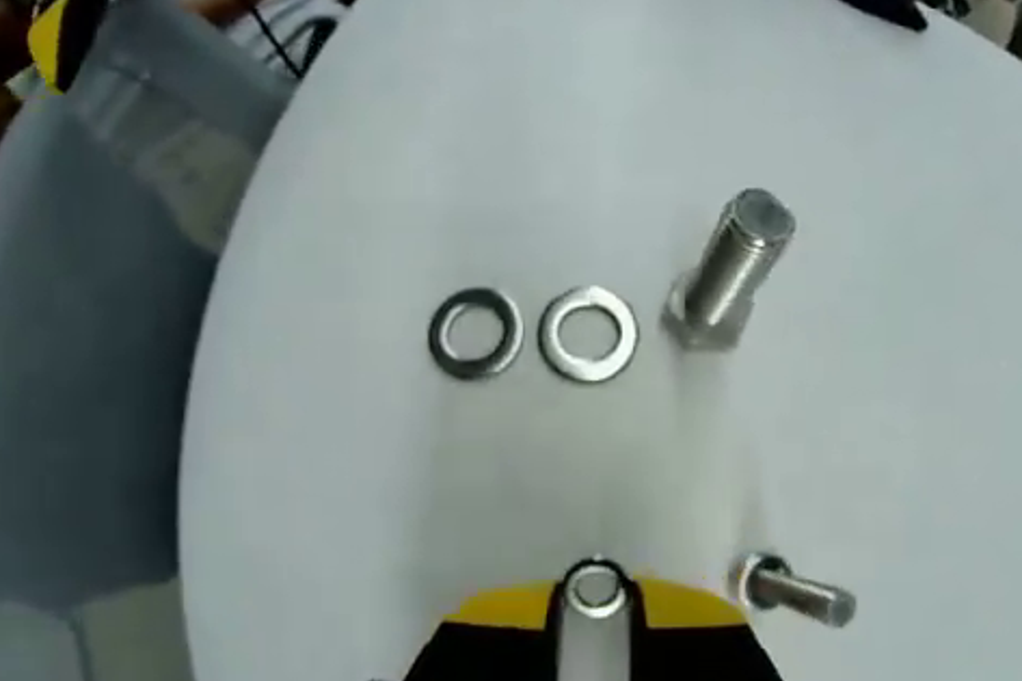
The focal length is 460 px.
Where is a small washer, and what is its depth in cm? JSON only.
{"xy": [590, 297], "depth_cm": 16.6}
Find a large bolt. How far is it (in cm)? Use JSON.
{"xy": [709, 297], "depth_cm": 13.5}
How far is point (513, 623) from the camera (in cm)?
8.2
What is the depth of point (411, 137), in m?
0.19
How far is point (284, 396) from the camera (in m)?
0.16
